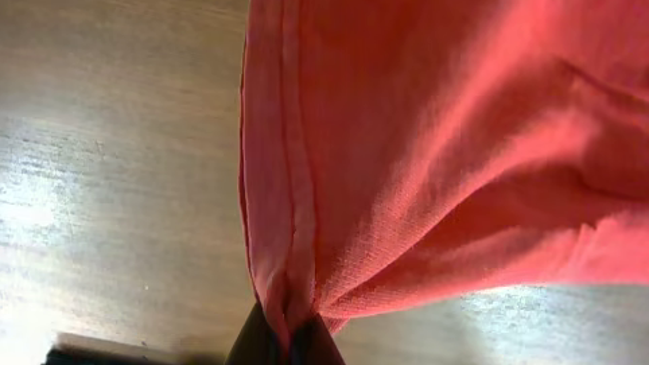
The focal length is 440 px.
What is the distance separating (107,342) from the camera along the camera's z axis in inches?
14.36

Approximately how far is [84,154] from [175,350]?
0.620 ft

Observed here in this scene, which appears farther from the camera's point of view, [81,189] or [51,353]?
[51,353]

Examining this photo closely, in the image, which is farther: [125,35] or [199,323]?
[199,323]

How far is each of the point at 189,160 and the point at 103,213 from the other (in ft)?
0.26

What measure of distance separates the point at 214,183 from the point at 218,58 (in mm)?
86

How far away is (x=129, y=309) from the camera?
34.7 cm

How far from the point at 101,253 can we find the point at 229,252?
98 mm

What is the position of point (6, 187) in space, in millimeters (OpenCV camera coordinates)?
(-226, 4, 291)

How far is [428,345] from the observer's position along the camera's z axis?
0.37m

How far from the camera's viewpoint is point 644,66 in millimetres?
248

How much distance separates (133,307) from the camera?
0.35 metres

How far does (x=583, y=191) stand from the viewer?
266mm

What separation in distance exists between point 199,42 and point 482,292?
0.897ft

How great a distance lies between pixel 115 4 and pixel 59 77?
0.199ft

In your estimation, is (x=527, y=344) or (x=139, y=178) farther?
(x=527, y=344)

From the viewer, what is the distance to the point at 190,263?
0.33m

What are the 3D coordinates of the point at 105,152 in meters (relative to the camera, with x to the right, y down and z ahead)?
(-0.147, -0.020, 0.282)

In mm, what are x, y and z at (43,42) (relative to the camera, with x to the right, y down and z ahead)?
(-169, -84, 246)

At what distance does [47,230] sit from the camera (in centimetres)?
30.9

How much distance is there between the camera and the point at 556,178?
262 millimetres

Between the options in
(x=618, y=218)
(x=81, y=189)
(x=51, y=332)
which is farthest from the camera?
(x=51, y=332)

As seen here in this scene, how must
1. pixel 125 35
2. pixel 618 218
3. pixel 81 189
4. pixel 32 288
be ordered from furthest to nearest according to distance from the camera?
pixel 32 288 > pixel 81 189 > pixel 618 218 > pixel 125 35
